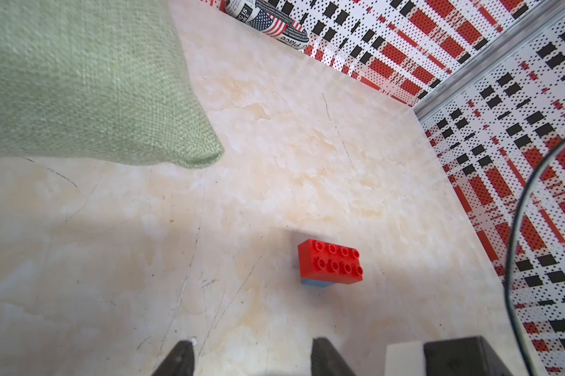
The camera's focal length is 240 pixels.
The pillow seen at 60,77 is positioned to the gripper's left.
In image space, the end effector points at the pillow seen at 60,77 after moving up.
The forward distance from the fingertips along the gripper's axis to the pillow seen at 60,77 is 5.2 cm.
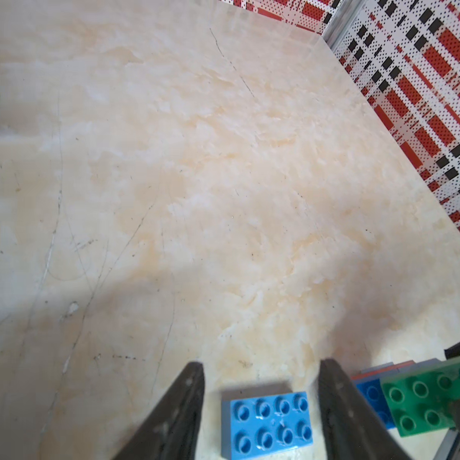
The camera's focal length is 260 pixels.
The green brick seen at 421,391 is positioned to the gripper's right.
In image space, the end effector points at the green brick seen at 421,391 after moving down.
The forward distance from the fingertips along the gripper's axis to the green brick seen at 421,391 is 4.5 cm.
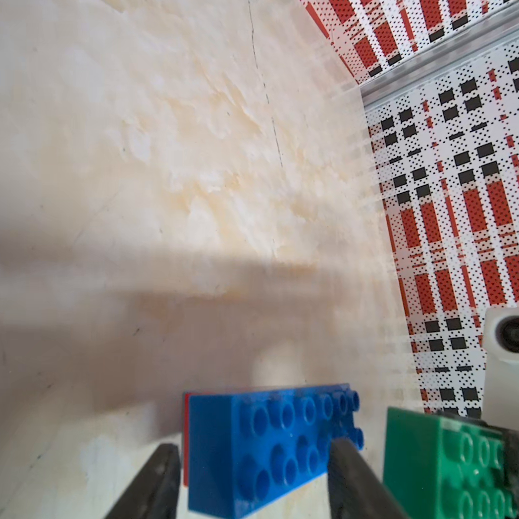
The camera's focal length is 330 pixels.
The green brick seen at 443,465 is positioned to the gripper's right.
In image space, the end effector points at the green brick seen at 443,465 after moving down.
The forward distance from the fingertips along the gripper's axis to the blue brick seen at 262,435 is 1.0 cm.
